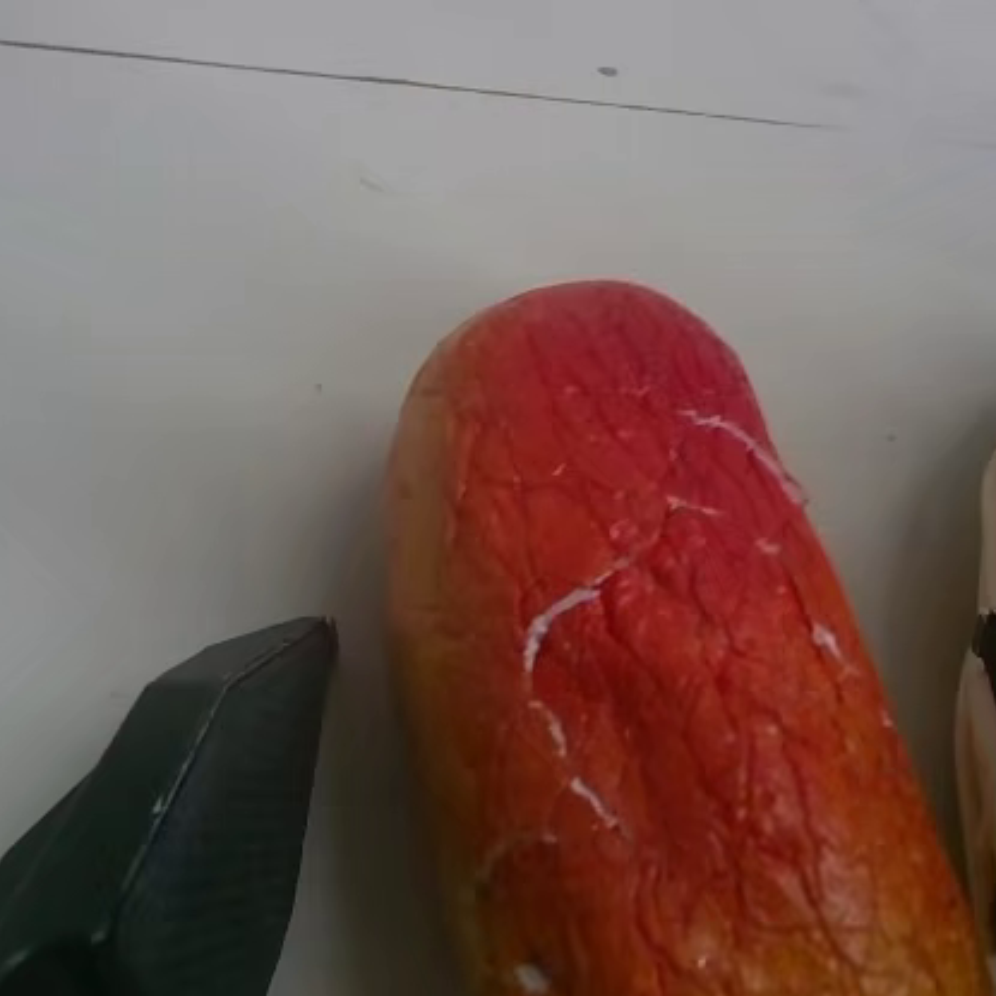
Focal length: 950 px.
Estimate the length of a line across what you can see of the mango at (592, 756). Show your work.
Real size ≈ 4.0 cm
Edge pixels: (423, 792), (881, 696)
Size in the image = sqrt((881 - 423)^2 + (792 - 696)^2) = 468 px
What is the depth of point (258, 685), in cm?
7.7
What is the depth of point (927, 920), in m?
0.072
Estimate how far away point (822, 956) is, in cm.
6.7
